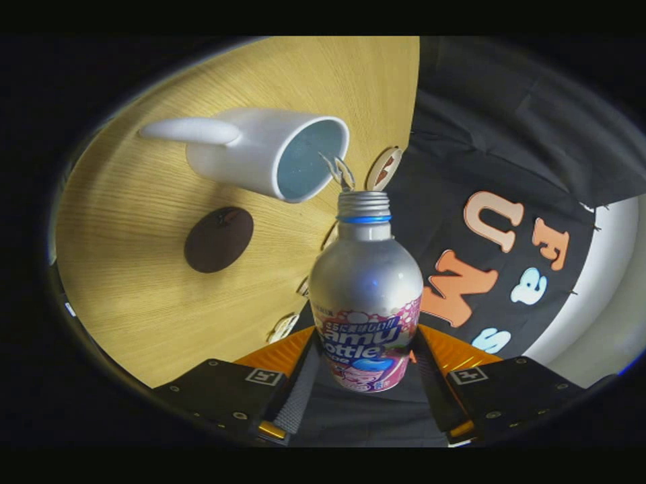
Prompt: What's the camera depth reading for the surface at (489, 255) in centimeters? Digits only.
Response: 70.0

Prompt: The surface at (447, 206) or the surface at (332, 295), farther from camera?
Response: surface at (447, 206)

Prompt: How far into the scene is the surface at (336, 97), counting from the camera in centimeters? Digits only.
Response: 25.1

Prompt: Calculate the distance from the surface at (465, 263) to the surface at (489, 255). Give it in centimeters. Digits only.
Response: 12.3

